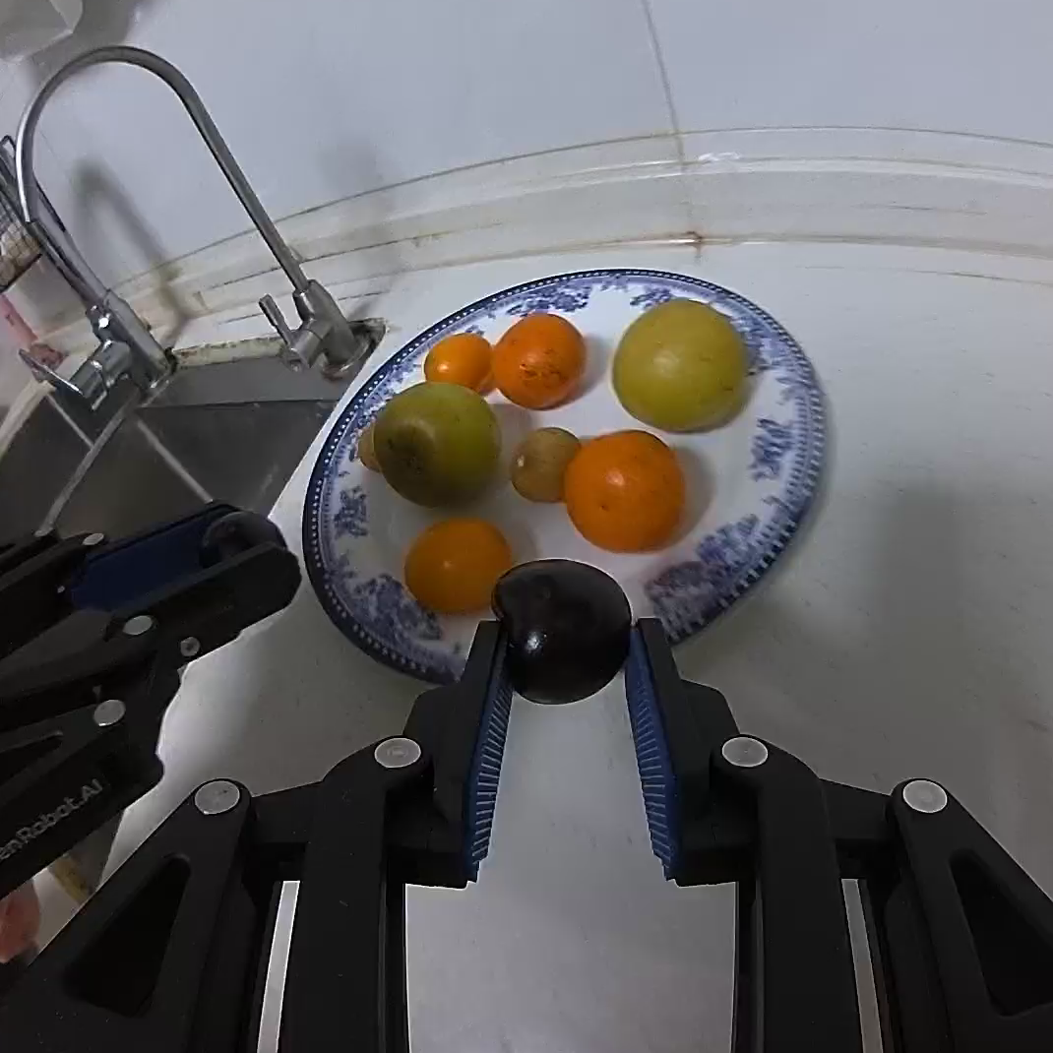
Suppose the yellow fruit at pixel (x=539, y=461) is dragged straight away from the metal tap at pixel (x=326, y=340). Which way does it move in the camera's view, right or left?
Right
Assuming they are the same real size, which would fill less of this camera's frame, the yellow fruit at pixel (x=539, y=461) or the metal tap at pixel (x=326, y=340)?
The metal tap
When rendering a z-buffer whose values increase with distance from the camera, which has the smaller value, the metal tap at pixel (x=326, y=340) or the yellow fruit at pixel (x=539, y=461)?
The yellow fruit
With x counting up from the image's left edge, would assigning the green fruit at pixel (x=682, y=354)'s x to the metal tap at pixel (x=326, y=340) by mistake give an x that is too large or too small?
Too large
